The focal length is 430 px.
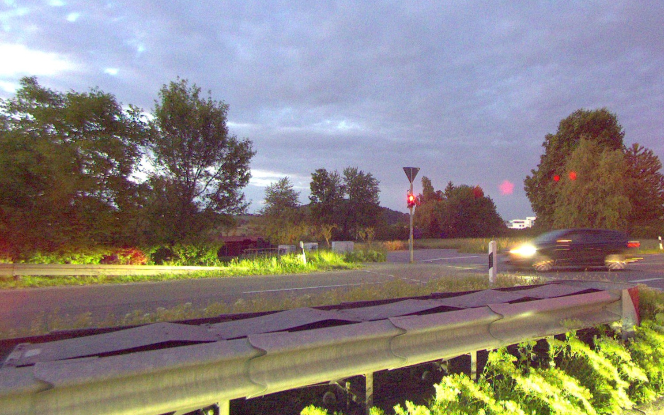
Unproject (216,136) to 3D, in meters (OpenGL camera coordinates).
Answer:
(-4.36, 2.58, -16.81)

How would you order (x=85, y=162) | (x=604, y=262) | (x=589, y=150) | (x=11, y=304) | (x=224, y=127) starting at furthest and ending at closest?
(x=589, y=150) > (x=224, y=127) > (x=85, y=162) > (x=604, y=262) > (x=11, y=304)

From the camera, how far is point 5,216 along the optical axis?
52.3ft

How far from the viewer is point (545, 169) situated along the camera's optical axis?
128ft

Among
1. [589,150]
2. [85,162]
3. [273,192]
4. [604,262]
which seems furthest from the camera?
[273,192]

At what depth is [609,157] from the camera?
31.1 m

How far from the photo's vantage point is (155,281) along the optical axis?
42.7ft

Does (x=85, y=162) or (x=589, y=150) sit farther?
(x=589, y=150)

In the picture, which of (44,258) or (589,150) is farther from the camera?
(589,150)

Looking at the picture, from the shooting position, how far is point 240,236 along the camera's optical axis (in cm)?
6512

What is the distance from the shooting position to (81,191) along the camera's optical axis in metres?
16.8

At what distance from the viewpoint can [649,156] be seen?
118ft

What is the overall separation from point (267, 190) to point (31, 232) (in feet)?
198

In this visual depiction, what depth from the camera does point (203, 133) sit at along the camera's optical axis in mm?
16725

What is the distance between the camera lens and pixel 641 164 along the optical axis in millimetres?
35664

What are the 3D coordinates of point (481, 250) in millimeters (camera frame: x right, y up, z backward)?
(10869, -3021, -31002)

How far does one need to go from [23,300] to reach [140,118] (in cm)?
857

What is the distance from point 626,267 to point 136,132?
58.3ft

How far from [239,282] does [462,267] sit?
29.2 feet

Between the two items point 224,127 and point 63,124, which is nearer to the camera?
point 63,124

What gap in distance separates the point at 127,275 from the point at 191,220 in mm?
4979

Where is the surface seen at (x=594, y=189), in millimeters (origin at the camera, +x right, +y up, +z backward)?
(19990, 1330, -31965)

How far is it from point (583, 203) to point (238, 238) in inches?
1805
